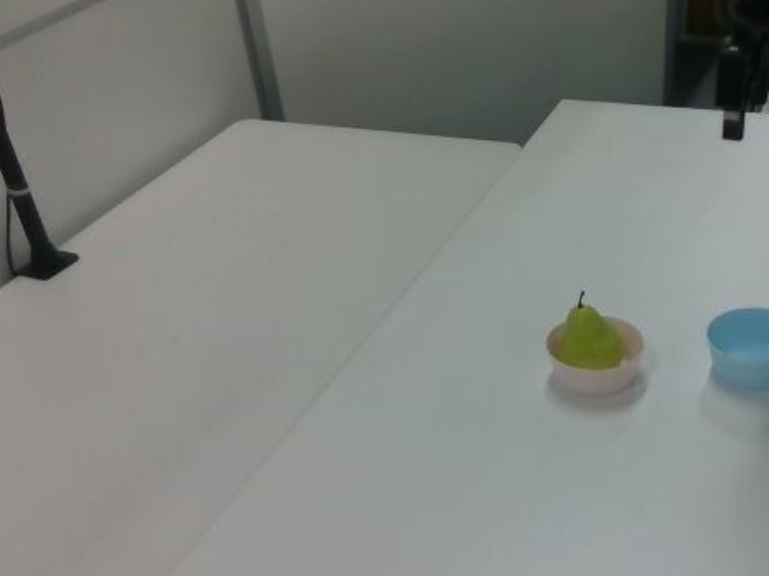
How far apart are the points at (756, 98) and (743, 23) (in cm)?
13.8
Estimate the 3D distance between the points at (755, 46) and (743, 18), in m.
0.033
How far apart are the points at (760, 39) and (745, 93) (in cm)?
5.6
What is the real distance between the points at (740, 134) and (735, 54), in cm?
9.3
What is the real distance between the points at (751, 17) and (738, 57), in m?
0.043
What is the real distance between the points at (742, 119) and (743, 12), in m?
0.106
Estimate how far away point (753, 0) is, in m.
0.952
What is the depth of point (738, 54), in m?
0.958
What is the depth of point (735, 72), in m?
0.967
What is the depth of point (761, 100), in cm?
109.1
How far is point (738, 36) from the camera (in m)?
0.977
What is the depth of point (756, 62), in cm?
99.4
